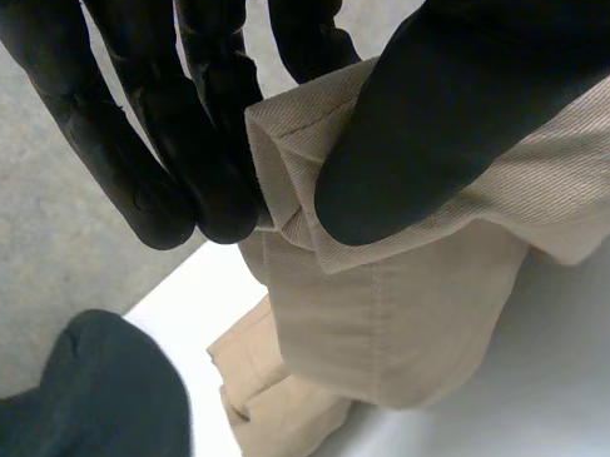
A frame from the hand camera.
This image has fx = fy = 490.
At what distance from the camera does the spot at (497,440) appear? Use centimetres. 27 cm
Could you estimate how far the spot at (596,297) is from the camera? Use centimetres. 31 cm
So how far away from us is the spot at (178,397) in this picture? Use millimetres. 466 mm
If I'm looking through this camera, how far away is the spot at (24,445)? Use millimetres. 484 mm
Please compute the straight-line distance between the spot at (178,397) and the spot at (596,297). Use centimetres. 36 cm
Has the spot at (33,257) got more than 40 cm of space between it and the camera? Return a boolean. true
